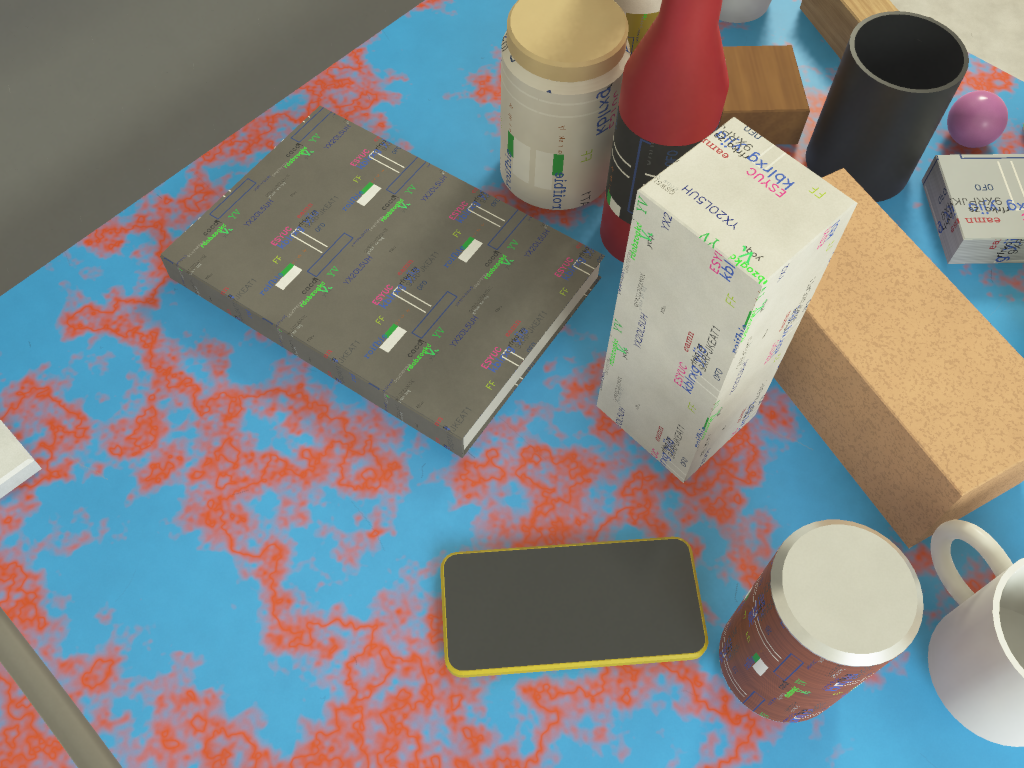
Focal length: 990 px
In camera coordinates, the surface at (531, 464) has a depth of twenty-three inches.
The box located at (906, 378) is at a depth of twenty-one inches.
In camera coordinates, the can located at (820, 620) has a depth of seventeen inches.
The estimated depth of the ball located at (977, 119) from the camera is twenty-seven inches.
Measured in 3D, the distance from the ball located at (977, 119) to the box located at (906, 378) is ten inches.
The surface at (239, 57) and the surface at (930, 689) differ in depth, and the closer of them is the surface at (930, 689).
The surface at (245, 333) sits twenty-five inches from the camera.
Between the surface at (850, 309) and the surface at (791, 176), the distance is six inches.
